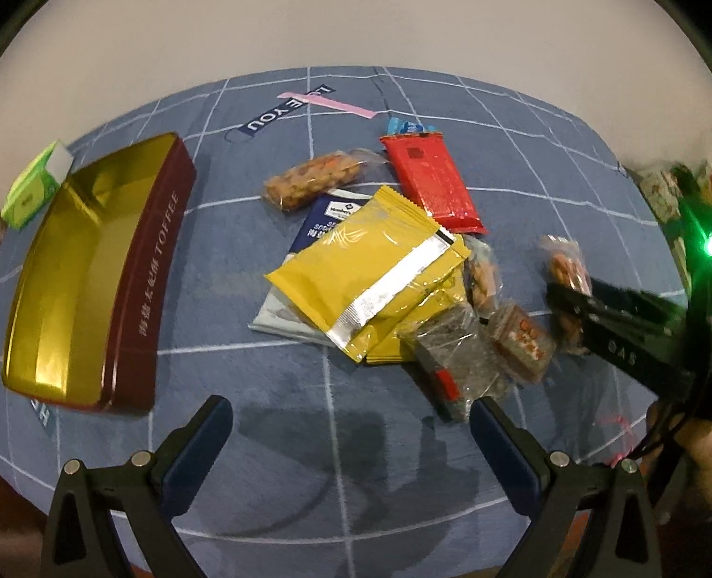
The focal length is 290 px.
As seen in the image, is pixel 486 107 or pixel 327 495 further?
pixel 486 107

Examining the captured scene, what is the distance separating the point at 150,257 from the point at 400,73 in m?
0.42

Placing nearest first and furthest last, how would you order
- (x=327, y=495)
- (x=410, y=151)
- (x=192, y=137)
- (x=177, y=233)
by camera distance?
(x=327, y=495)
(x=177, y=233)
(x=410, y=151)
(x=192, y=137)

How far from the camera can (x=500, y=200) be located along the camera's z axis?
0.24 metres

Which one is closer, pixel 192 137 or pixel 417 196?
pixel 417 196

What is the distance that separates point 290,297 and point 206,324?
0.07 metres

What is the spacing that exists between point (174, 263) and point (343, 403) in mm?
163

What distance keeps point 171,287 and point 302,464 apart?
15.4 cm

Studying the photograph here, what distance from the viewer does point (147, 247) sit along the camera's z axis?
0.16m

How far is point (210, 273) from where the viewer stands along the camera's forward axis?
7.43 inches

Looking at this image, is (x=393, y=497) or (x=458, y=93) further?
(x=458, y=93)

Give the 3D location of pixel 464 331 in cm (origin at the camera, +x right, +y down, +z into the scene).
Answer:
(5.6, 2.1, 14.0)

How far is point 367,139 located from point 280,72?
0.23 meters

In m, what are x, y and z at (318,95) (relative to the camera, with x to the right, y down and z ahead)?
(-0.044, -0.244, 0.300)

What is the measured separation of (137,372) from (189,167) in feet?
0.60

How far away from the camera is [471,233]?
217 mm

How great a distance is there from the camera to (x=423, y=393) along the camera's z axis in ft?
0.53

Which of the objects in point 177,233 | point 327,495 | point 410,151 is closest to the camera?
point 327,495

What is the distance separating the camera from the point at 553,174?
0.28 metres

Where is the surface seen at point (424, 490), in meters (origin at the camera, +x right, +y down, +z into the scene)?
(0.041, 0.116, 0.134)

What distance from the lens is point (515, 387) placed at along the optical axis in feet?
0.54

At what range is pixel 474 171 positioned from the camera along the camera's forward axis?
254 millimetres

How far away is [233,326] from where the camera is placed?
17.3 cm
